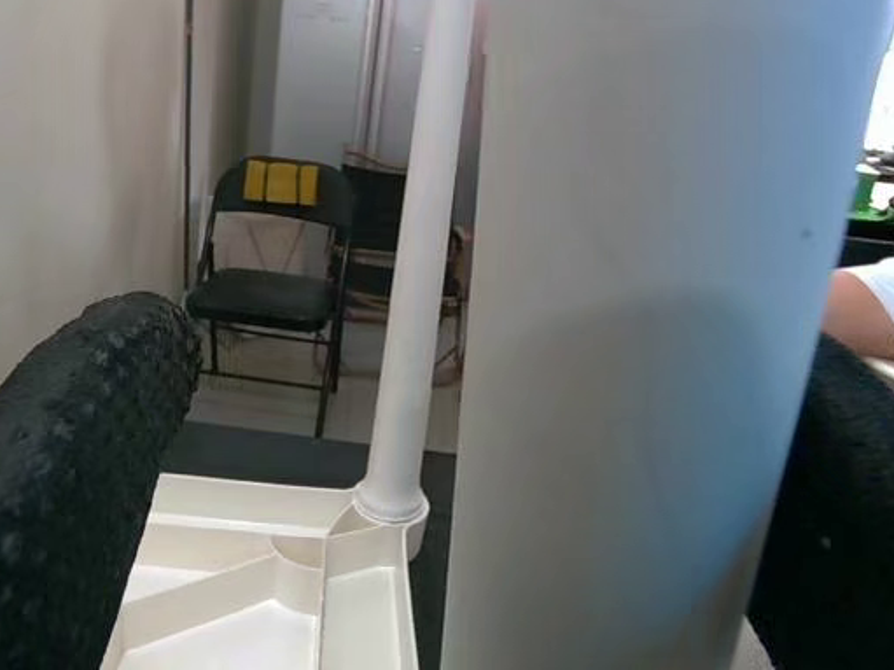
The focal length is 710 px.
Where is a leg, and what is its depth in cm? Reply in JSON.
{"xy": [651, 268], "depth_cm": 6.0}
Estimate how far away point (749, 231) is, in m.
0.060
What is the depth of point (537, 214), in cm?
6.5
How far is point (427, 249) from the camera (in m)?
0.444
